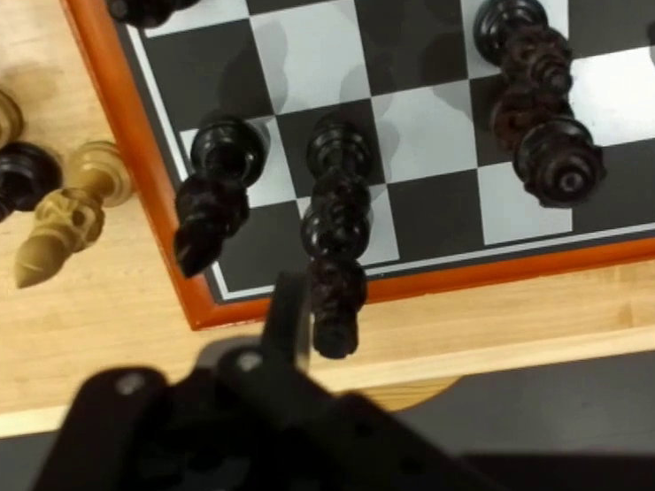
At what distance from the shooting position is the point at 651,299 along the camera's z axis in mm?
325

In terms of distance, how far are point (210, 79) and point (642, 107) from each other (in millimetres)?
175

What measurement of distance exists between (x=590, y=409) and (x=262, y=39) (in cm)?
170.3

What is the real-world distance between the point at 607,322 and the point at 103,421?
29.6 cm

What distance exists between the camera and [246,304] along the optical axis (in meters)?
0.322

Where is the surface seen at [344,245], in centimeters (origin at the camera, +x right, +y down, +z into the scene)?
(0.6, 0.0, 23.0)

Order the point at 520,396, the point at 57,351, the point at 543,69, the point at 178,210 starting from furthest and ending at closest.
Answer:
the point at 520,396
the point at 57,351
the point at 178,210
the point at 543,69

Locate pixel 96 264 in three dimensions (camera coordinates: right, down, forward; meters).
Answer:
(-0.114, 0.009, 0.331)

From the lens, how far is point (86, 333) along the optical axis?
1.164 feet

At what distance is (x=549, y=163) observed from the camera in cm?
20.0

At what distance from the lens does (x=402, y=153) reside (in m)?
0.270

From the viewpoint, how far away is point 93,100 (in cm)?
28.5

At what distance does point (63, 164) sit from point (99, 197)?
1.49 inches

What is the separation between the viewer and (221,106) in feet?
0.865

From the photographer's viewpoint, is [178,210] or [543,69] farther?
[178,210]

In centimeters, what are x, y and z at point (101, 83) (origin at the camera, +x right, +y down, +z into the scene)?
(-9.1, -6.6, 26.7)

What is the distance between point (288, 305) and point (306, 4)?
146 millimetres

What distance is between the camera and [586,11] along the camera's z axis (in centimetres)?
23.8

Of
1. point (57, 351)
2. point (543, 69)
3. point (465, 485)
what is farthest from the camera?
point (57, 351)

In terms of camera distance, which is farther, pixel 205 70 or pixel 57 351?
pixel 57 351

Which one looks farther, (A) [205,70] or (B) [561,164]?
(A) [205,70]

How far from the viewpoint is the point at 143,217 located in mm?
314

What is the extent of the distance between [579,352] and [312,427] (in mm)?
292
